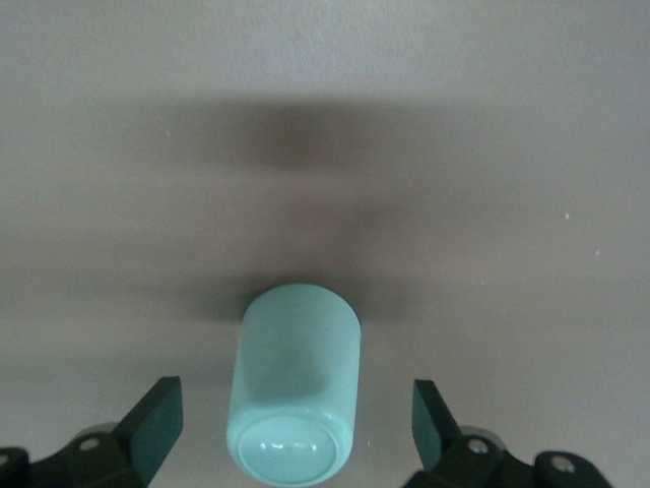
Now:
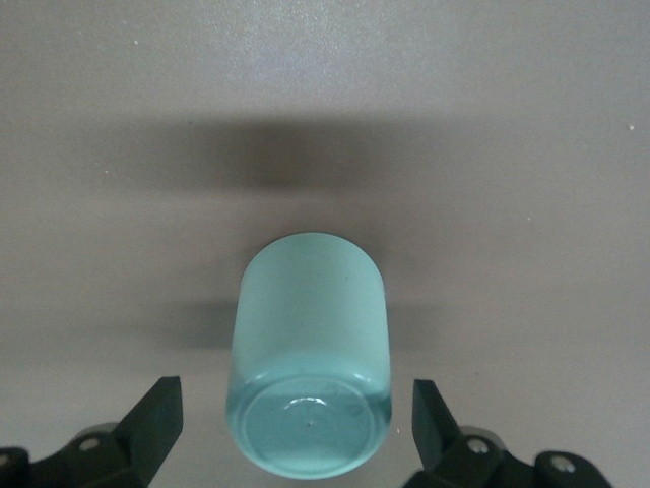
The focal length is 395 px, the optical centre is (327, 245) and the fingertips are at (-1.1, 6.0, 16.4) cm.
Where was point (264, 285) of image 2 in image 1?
[260, 331]
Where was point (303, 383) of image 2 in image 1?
[286, 420]
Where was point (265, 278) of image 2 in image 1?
[261, 325]
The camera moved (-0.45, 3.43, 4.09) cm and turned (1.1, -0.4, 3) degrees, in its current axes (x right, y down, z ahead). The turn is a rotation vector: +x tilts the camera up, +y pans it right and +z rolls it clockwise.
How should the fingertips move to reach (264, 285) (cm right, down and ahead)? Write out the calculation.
Same point in image 1: (260, 331)
Lens distortion: small
Without the rotation = (260, 331) rotated by (-1.1, 0.4, -3) degrees = (267, 342)
Disparity in y = 342 − 285 = 57 px
Pixels from centre = 342 − 245 = 97 px
Depth = (focal length × move down − pixels from centre × move ahead) ÷ disparity = (395 × 3.43 − 97 × 4.09) ÷ 57 = (1354.85 − 396.73) ÷ 57 = 958.12 ÷ 57 = 16.8 cm
Right of the camera = (x − centre x) × depth ÷ focal length = (264 − 327) × 16.8 ÷ 395 = -2.7 cm
Down from the camera = (y − centre y) × depth ÷ focal length = (285 − 245) × 16.8 ÷ 395 = 1.7 cm
From the fingertips = (right, down, depth) − fingertips = (-2.7, 1.7, 16.8) − (-1.1, 6.0, 16.4) = (-1.6, -4.3, 0.4) cm
Between the fingers? no
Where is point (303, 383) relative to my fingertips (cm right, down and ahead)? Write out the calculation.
Same point in image 1: (286, 420)
Lens distortion: small
Without the rotation = (286, 420) rotated by (-1.1, 0.4, -3) degrees = (298, 431)
Disparity in y = 431 − 383 = 48 px
Pixels from centre = 431 − 245 = 186 px
Depth = (focal length × move down − pixels from centre × move ahead) ÷ disparity = (395 × 3.43 − 186 × 4.09) ÷ 48 = (1354.85 − 760.74) ÷ 48 = 594.11 ÷ 48 = 12.4 cm
Right of the camera = (x − centre x) × depth ÷ focal length = (303 − 327) × 12.4 ÷ 395 = -0.8 cm
Down from the camera = (y − centre y) × depth ÷ focal length = (383 − 245) × 12.4 ÷ 395 = 4.3 cm
From the fingertips = (right, down, depth) − fingertips = (-0.8, 4.3, 12.4) − (-1.1, 6.0, 16.4) = (0.3, -1.7, -4.0) cm
Between the fingers? no
